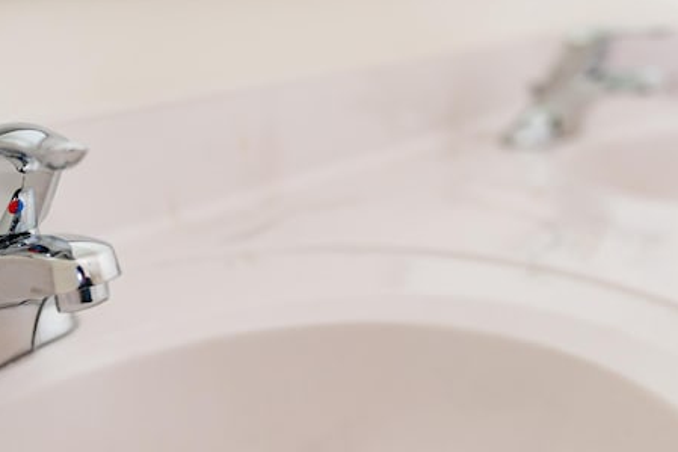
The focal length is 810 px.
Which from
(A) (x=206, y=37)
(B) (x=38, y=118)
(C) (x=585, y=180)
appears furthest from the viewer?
(C) (x=585, y=180)

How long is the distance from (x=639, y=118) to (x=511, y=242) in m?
0.49

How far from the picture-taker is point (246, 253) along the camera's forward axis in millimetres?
620

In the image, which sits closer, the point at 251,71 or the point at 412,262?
the point at 412,262

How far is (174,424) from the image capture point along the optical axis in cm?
49

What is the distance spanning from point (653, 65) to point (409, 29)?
499 millimetres

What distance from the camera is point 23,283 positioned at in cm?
41

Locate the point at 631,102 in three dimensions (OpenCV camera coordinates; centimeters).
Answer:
(41, -17, 110)

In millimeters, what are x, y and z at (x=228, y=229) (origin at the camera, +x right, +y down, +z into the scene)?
(-89, 2, 666)

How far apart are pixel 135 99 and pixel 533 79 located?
29.1 inches

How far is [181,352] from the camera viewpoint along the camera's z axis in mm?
488

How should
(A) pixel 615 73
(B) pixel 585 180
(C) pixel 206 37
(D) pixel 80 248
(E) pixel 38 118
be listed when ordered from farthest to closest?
(A) pixel 615 73
(B) pixel 585 180
(C) pixel 206 37
(E) pixel 38 118
(D) pixel 80 248

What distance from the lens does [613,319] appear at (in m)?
0.49

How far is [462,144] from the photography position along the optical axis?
0.94 meters

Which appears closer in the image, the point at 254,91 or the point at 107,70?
the point at 107,70

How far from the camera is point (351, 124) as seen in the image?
2.70 ft

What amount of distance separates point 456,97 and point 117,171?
509 mm

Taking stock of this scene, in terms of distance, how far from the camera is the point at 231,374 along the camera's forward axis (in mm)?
505

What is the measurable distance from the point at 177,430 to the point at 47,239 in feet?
0.48

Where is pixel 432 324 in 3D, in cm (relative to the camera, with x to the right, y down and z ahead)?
(6, 6, 50)

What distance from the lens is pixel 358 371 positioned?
518 millimetres

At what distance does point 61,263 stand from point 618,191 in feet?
2.34

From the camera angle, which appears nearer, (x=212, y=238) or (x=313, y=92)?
(x=212, y=238)
